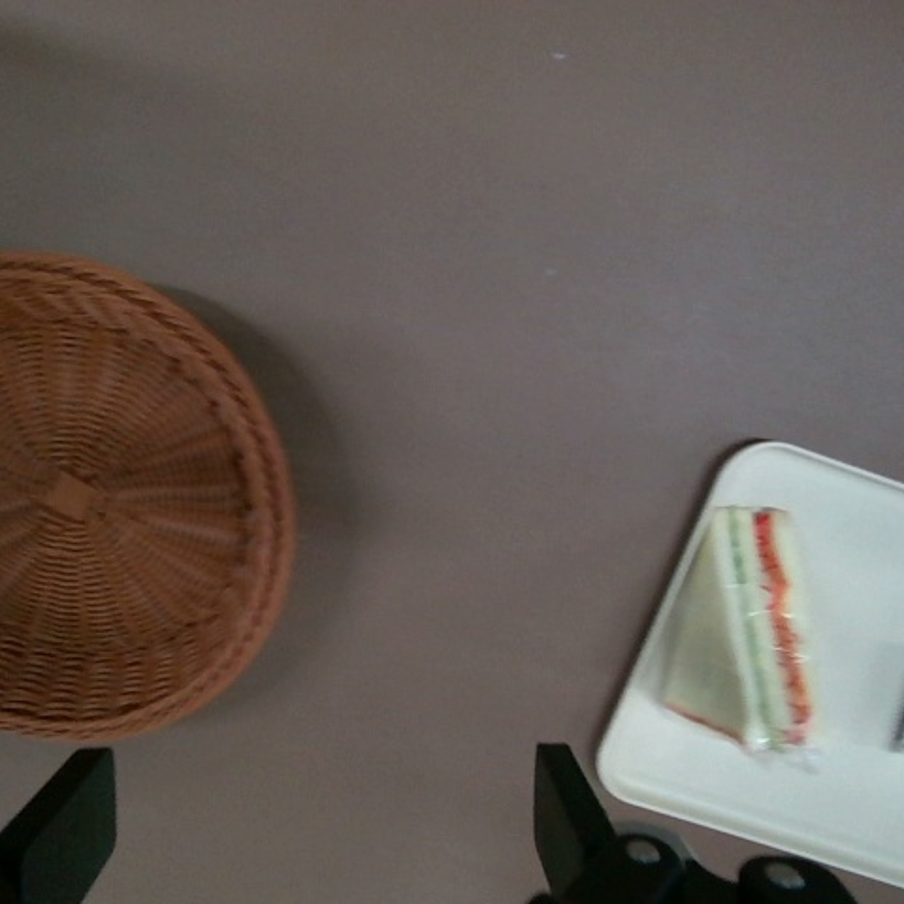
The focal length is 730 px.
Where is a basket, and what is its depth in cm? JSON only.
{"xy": [44, 488], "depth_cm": 45.8}
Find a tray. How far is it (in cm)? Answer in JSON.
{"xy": [872, 791], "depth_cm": 49.5}
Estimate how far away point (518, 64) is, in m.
0.420
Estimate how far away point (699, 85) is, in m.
0.421
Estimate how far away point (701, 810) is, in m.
0.502
